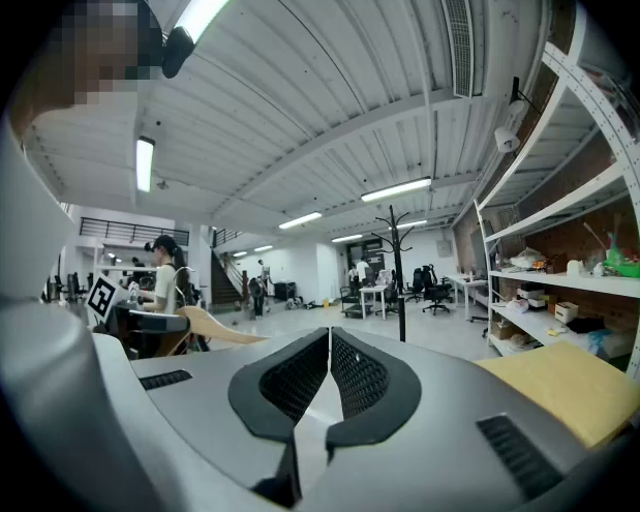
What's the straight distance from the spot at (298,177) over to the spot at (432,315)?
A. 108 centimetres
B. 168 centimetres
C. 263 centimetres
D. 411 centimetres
D
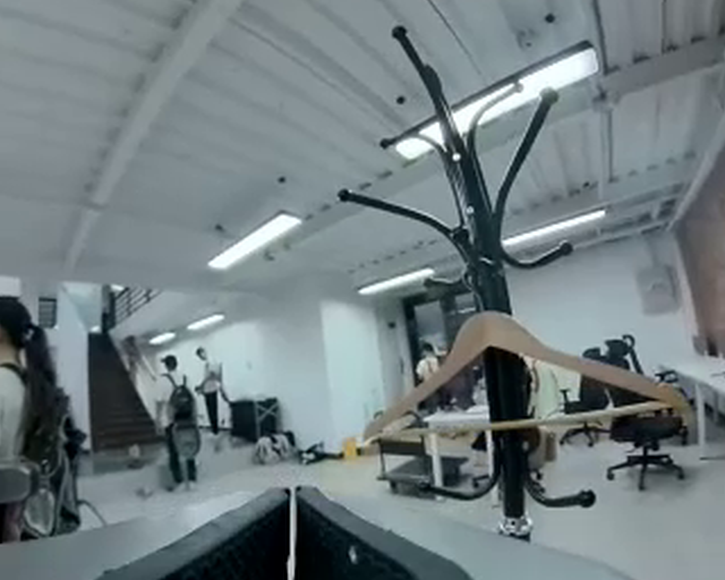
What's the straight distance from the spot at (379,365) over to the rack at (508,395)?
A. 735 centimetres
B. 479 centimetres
B
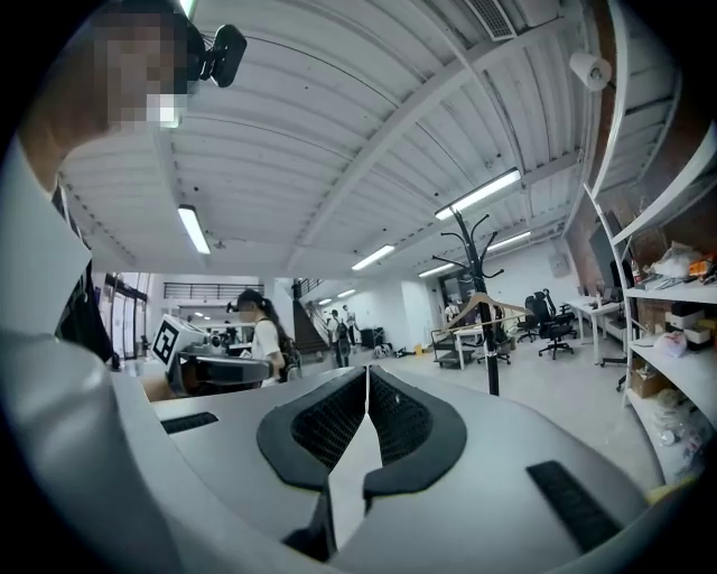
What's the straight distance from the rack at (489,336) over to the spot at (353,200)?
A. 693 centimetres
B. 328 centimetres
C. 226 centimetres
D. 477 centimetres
C
